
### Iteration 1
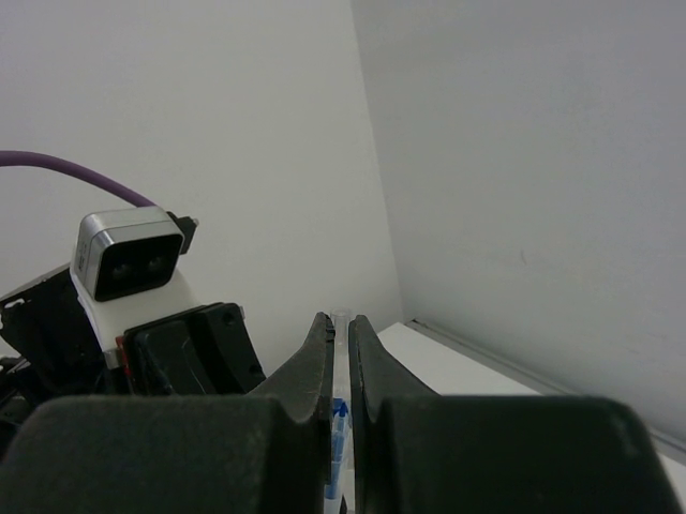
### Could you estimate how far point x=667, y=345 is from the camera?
22.9 in


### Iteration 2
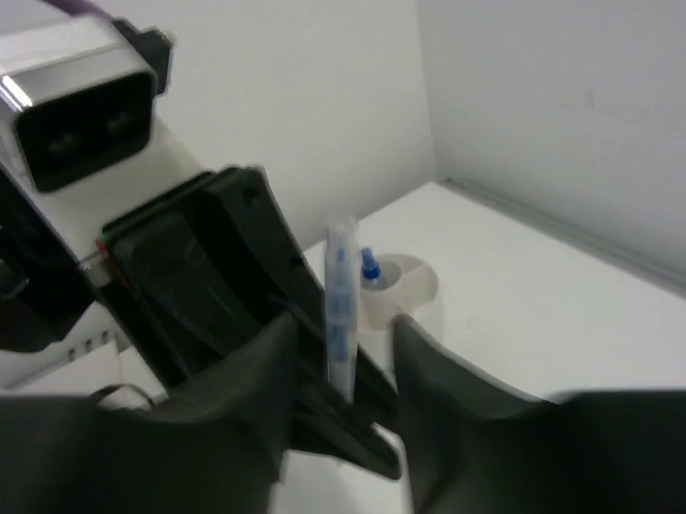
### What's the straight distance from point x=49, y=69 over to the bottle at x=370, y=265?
16.8 in


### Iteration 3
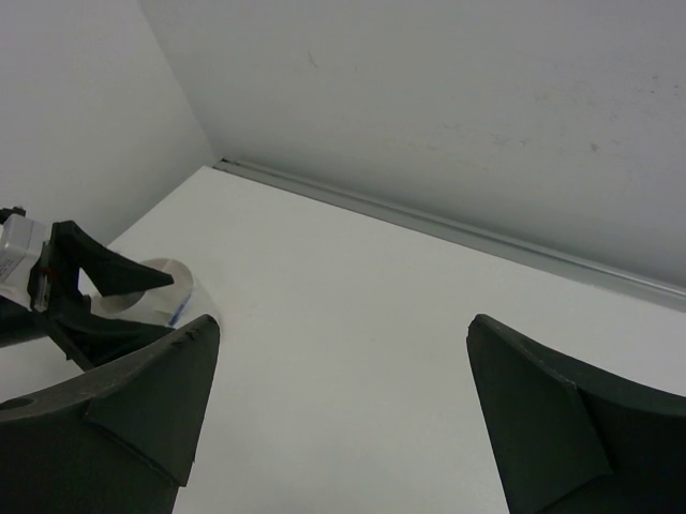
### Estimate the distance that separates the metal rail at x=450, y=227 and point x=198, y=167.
23.3 in

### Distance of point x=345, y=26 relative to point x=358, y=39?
0.9 in


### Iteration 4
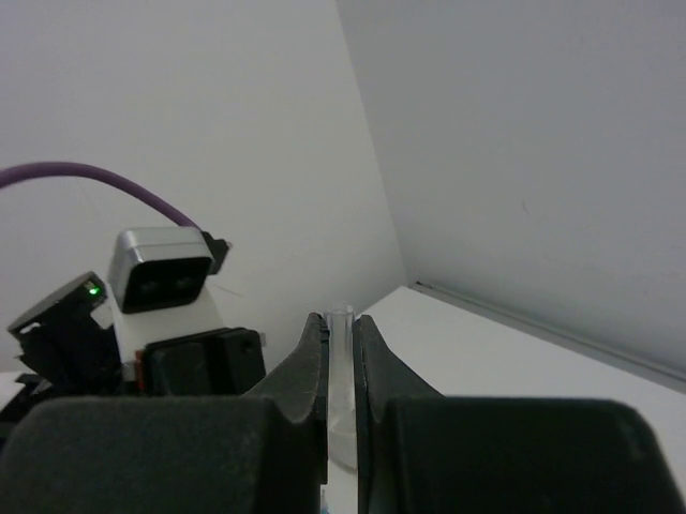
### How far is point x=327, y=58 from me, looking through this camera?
33.1 in

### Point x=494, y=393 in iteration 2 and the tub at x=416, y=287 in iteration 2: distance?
18.6 in

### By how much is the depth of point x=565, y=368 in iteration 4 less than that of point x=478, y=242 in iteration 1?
6.7 in

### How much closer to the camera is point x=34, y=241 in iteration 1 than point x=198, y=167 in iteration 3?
10.9 in

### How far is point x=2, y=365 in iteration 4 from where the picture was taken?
25.0 in

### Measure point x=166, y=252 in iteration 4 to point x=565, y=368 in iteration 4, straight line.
25.0 in

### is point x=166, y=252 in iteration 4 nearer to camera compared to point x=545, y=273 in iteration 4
yes

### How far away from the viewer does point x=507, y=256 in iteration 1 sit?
30.0 in

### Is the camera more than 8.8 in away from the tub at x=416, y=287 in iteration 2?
yes

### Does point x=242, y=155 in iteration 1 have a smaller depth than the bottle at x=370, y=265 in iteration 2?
no

